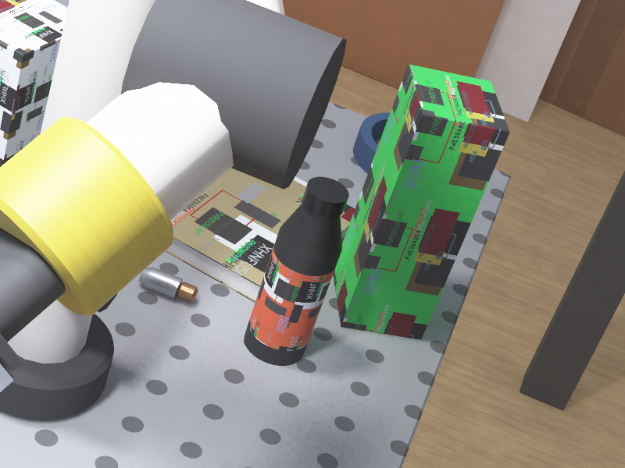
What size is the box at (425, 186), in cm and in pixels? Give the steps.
Actual span ≈ 21.0 cm
Endpoints: (373, 331), (466, 76)
Span in the image = √((466 - 373)² + (331 - 76)²) = 271 px
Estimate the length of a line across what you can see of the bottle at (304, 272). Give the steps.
Actual span ≈ 4.6 cm
Endpoints: (268, 260), (330, 281)
Span in the image = √((330 - 268)² + (281 - 260)²) = 65 px
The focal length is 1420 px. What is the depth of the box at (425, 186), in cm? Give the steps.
Distance = focal length × actual span / span in the image = 1420 × 21.0 / 271 = 110.0 cm
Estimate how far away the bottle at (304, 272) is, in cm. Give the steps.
Distance = focal length × actual span / span in the image = 1420 × 4.6 / 65 = 100.5 cm
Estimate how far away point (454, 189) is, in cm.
102.7
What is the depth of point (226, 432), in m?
0.97
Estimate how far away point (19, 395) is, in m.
0.91
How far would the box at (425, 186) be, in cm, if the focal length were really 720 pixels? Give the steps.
Distance = focal length × actual span / span in the image = 720 × 21.0 / 271 = 55.8 cm
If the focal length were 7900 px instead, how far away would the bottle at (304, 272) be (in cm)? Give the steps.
Distance = focal length × actual span / span in the image = 7900 × 4.6 / 65 = 559.1 cm
